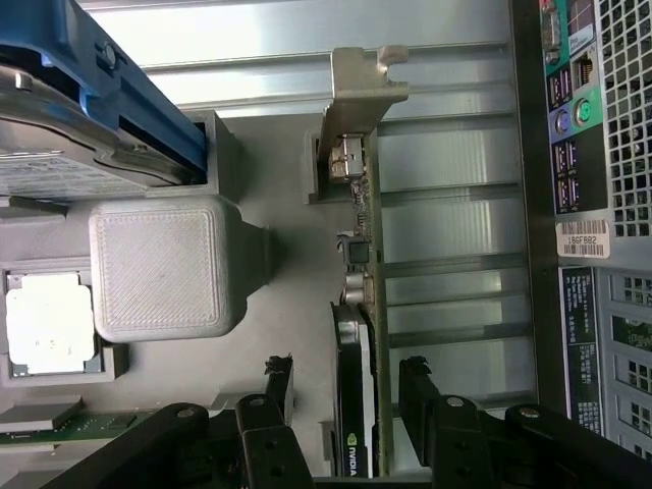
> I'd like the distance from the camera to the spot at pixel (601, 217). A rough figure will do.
18 centimeters from the camera.
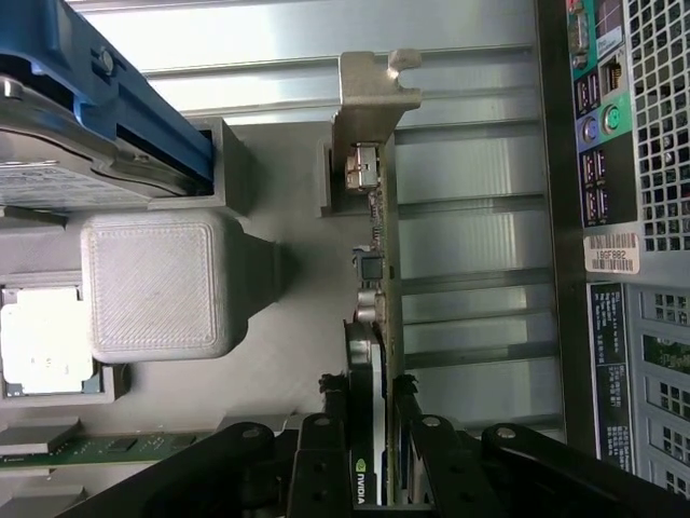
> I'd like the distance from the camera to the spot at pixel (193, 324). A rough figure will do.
8 centimeters from the camera.
